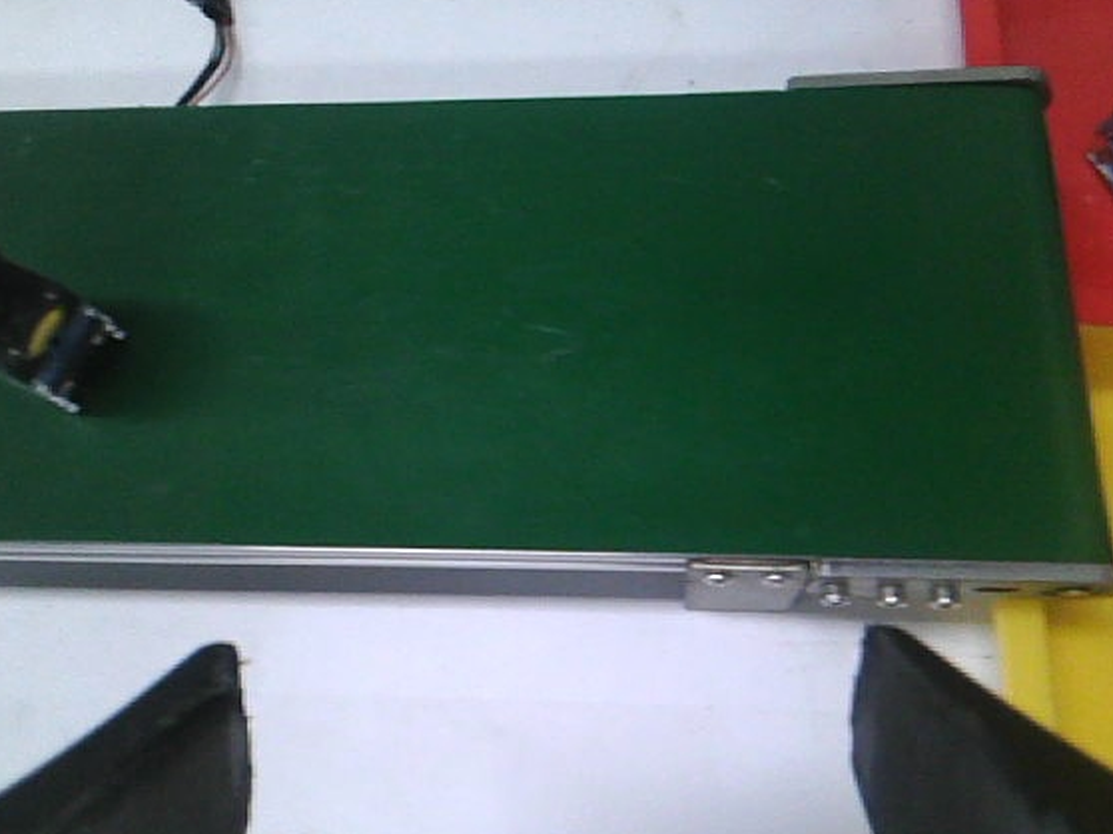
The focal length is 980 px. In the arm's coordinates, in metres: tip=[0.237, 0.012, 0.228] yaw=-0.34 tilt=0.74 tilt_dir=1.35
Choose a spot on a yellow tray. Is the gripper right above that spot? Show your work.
Yellow tray: pixel (1102, 679)
Where the gripper would land: (642, 788)
Error right in the picture ≈ 0.144 m
Error up in the picture ≈ 0.030 m
Picture right, in the arm's axes = (cos(yaw), sin(yaw)) = (cos(-0.34), sin(-0.34)) = (0.943, -0.333)
Picture up, in the arm's axes = (-sin(yaw), cos(yaw)) = (0.333, 0.943)
Move = error right · picture right + error up · picture up = 0.144 · (0.943, -0.333) + 0.030 · (0.333, 0.943) = (0.146, -0.020) m
Goal = tip + move = (0.237, 0.012) + (0.146, -0.020) = (0.383, -0.008) m
Length of the move = √(0.146² + (-0.020)²) = 0.147 m
Lined up (within 0.02 m)? 0.147 ≥ 0.02, so no
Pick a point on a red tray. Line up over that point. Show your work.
Red tray: pixel (1084, 34)
Where the gripper would land: (642, 788)
Error right in the picture ≈ 0.184 m
Error up in the picture ≈ 0.273 m
Picture right, in the arm's axes = (cos(yaw), sin(yaw)) = (cos(-0.34), sin(-0.34)) = (0.943, -0.333)
Picture up, in the arm's axes = (-sin(yaw), cos(yaw)) = (0.333, 0.943)
Move = error right · picture right + error up · picture up = 0.184 · (0.943, -0.333) + 0.273 · (0.333, 0.943) = (0.264, 0.196) m
Goal = tip + move = (0.237, 0.012) + (0.264, 0.196) = (0.501, 0.208) m
Length of the move = √(0.264² + 0.196²) = 0.329 m
Lined up before moving (within 0.02 m)? 0.329 ≥ 0.02, so no
